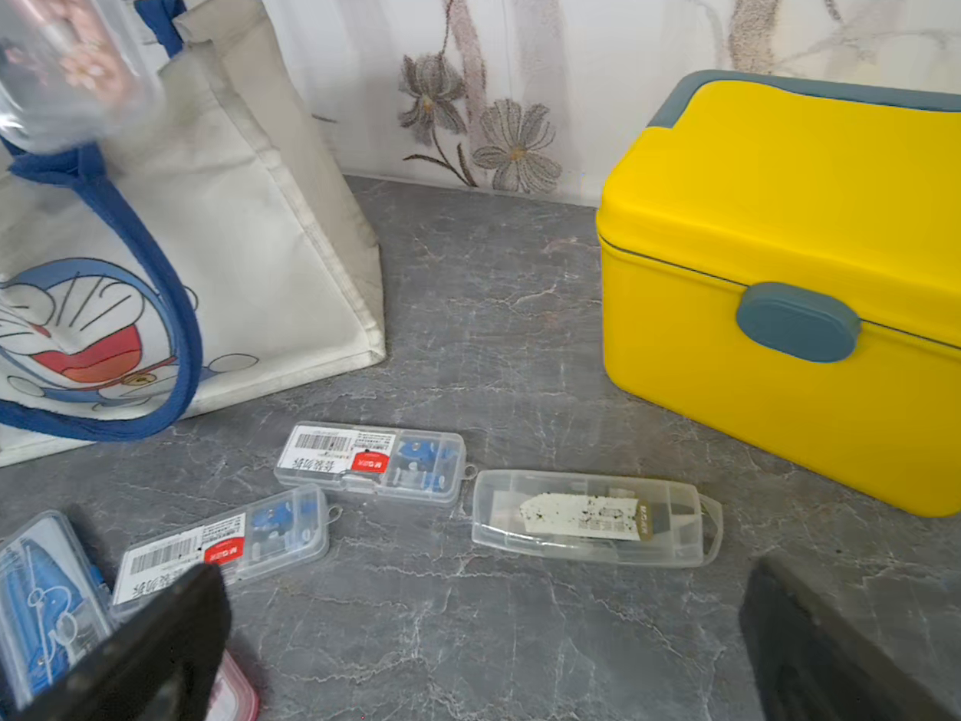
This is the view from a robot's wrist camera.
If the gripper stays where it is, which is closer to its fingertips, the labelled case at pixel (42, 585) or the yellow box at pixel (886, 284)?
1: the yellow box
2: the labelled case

1

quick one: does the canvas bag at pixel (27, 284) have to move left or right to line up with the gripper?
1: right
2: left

1

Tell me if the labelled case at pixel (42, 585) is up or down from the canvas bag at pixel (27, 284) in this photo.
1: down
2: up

1

